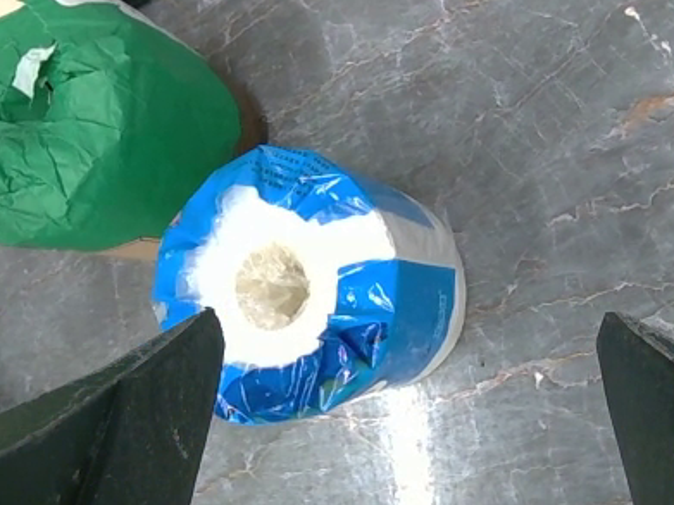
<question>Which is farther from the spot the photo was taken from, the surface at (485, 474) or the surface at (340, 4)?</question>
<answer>The surface at (340, 4)</answer>
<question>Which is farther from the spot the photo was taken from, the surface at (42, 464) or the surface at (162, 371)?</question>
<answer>The surface at (162, 371)</answer>
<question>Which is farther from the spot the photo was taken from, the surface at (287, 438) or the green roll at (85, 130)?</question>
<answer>The surface at (287, 438)</answer>
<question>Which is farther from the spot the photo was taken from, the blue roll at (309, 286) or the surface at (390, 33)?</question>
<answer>The surface at (390, 33)</answer>
